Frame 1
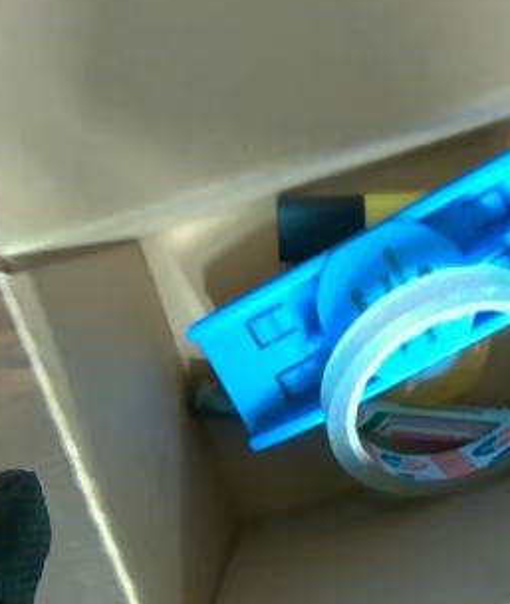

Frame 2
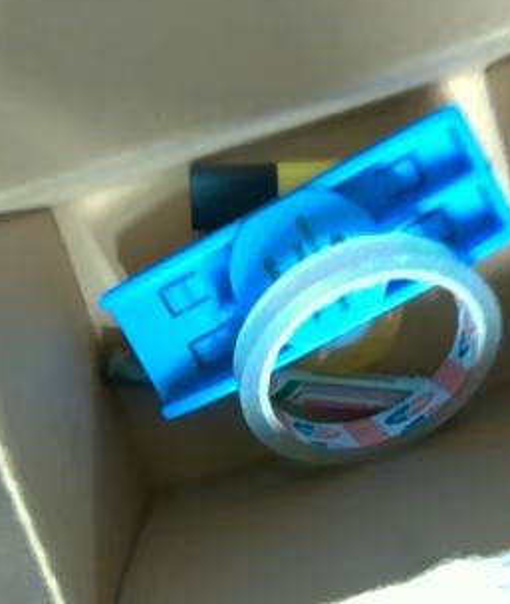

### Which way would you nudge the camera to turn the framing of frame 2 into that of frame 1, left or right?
Left.

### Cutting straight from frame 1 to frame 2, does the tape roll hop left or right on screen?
Left.

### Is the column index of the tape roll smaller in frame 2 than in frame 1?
Yes.

